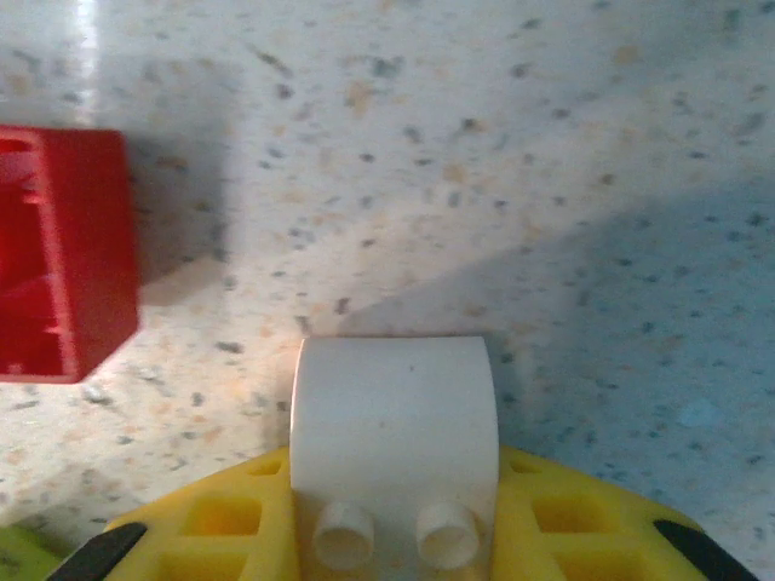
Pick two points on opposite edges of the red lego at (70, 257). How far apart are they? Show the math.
True size: about 3.2 cm
Edge pixels: (70, 130), (70, 383)
Size in the image = 383 - 130 = 253 px
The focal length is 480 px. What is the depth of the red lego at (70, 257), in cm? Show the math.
Depth = focal length * true size / size in the image = 480 * 3.2 / 253 = 6.1 cm
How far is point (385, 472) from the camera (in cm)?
7.1
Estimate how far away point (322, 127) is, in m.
0.074
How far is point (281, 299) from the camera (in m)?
0.083
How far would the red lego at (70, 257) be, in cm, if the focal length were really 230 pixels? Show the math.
Depth = focal length * true size / size in the image = 230 * 3.2 / 253 = 2.9 cm
